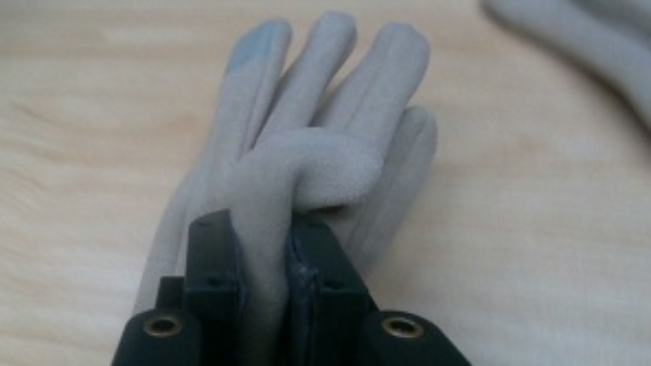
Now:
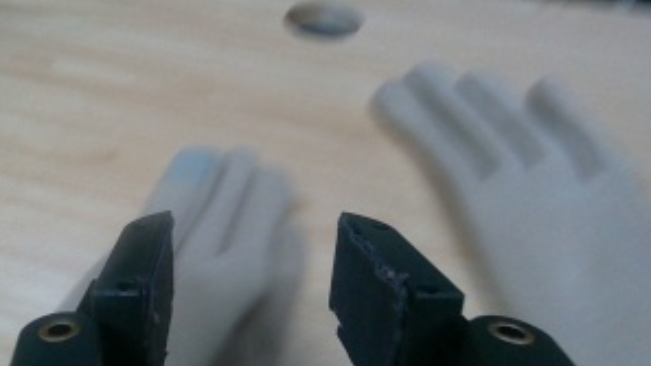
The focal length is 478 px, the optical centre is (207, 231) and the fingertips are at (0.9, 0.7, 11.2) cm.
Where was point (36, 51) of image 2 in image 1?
[83, 26]
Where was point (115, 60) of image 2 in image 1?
[168, 18]
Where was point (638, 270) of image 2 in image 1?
out of view
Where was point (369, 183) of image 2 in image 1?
[497, 97]
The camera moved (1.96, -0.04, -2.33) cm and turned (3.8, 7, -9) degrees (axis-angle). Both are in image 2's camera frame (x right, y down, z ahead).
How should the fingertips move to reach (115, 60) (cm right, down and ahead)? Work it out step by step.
In image 1: (168, 18)
Lens distortion: small
Without the rotation = (168, 18) rotated by (-3.8, -7, 9) degrees = (142, 44)
Parallax in x = 142 - 115 = 27 px
Pixels from centre = 142 - 207 = -65 px
Depth = (focal length · move right - pixels from centre · move ahead) / parallax = (478 · 1.96 - (-65) · (-2.33)) / 27 = (936.88 - 151.45) / 27 = 785.43 / 27 = 29.1 cm
Right of the camera = (x - centre x) · depth / focal length = (115 - 207) · 29.1 / 478 = -5.6 cm
Down from the camera = (y - centre y) · depth / focal length = (60 - 231) · 29.1 / 478 = -10.4 cm
Offset = (right, down, depth) - fingertips = (-5.6, -10.4, 29.1) - (0.9, 0.7, 11.2) = (-6.5, -11.1, 17.9) cm
Between the fingers? no
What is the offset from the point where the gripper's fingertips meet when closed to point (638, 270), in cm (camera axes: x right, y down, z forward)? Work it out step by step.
In image 1: out of view, so can't triangulate
Estimated depth ≈ 18.5 cm
Right of the camera ≈ 16.9 cm
Down from the camera ≈ 1.5 cm
Offset = (right, down, depth) - fingertips = (16.9, 1.5, 18.5) - (0.9, 0.7, 11.2) = (16.0, 0.8, 7.3) cm
Between the fingers? no
